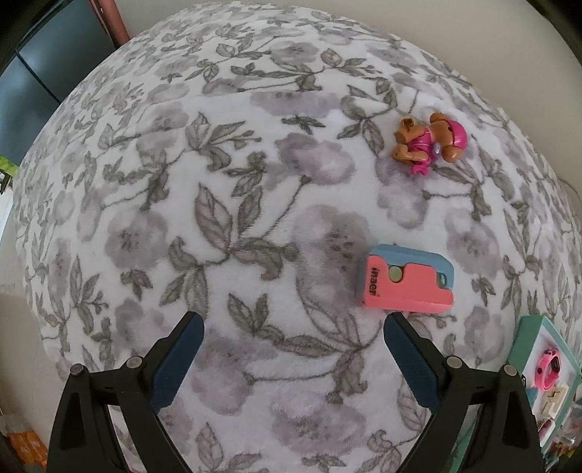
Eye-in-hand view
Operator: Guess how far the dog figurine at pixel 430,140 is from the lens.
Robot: It's roughly 157 mm from the lens.
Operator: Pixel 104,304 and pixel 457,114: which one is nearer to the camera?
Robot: Should be pixel 104,304.
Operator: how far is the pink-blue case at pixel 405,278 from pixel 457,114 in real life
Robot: I'd say 215 mm.
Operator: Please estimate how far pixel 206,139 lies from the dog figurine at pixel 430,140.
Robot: 194 mm or so.
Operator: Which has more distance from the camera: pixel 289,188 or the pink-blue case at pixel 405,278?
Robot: Pixel 289,188 is farther.
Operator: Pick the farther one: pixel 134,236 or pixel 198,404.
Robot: pixel 134,236
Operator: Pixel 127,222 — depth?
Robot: Estimated at 168 mm.
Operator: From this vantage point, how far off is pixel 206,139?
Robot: Estimated at 185 mm.
